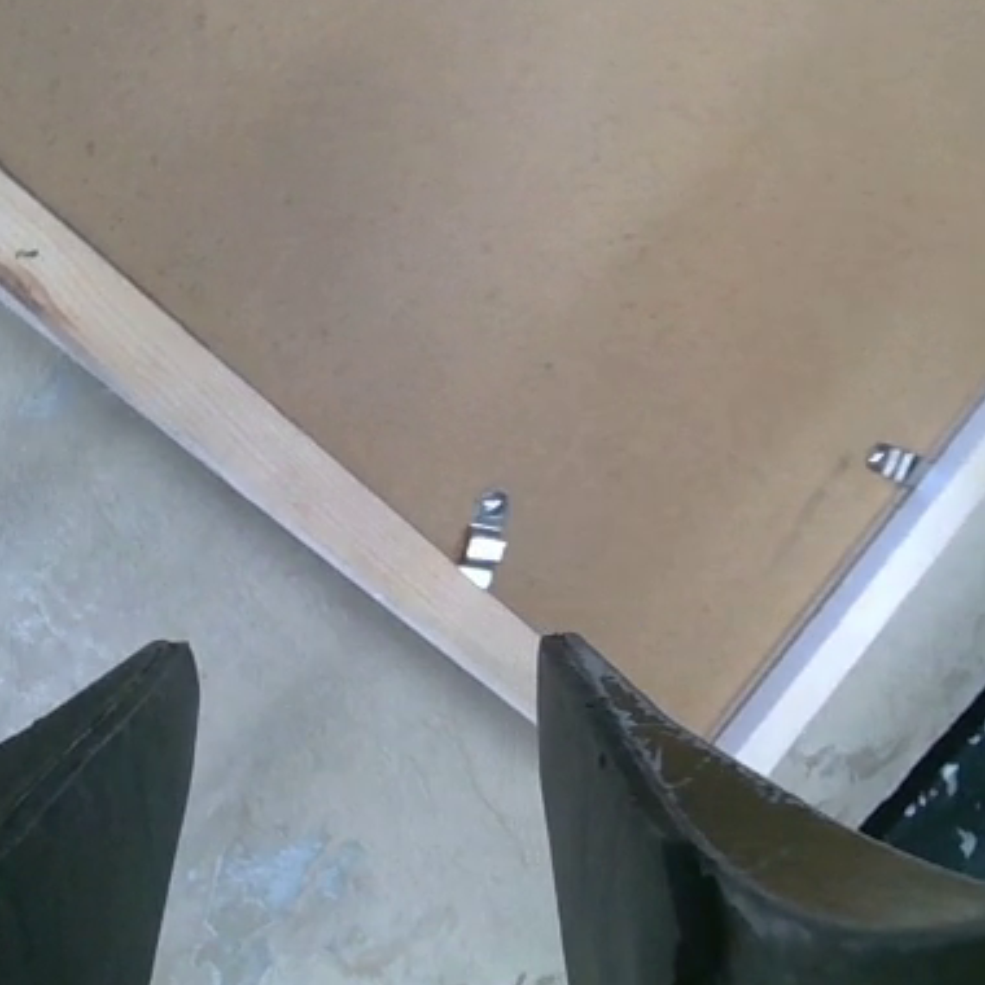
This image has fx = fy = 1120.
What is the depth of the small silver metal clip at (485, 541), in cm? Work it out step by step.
Physical size ~ 1.9 cm
Edge pixels: (474, 581), (499, 491)
Size in pixels = sqrt((499 - 474)**2 + (581 - 491)**2) = 93 px
Distance from the camera = focal length * physical size / size in pixels = 1120 * 1.9 / 93 = 22.9 cm
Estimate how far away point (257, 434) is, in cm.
19.5
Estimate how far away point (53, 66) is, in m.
0.174
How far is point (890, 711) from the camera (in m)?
0.327
